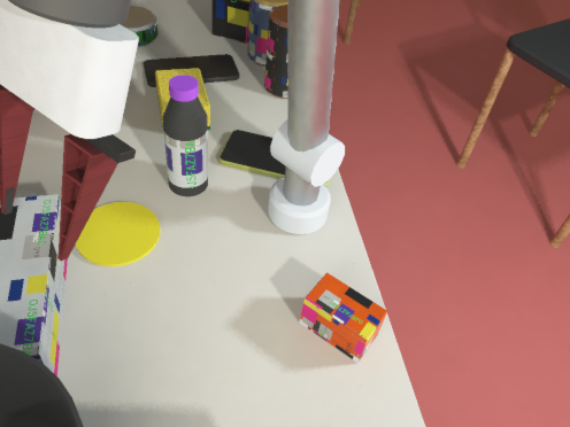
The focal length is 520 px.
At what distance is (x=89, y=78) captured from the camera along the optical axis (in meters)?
0.25

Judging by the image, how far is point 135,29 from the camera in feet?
2.69

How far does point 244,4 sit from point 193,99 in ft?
1.21

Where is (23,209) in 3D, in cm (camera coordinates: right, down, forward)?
(-25.5, -0.4, 51.3)

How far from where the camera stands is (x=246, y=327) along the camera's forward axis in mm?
518

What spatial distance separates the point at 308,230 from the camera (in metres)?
0.60

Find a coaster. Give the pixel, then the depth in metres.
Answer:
(118, 234), 0.576 metres

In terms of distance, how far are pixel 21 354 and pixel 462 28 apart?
8.153ft

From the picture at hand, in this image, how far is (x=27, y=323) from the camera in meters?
0.43

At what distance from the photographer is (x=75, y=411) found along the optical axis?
0.34 meters

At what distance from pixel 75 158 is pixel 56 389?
6.62 inches

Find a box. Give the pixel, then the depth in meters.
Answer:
(6, 279), 0.458 meters

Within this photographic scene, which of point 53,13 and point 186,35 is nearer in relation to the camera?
point 53,13

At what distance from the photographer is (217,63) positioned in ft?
2.69

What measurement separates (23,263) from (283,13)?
46.6 centimetres

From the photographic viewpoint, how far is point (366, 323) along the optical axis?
48.1 centimetres

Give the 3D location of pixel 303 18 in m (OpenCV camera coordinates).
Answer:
(0.015, -0.154, 0.407)
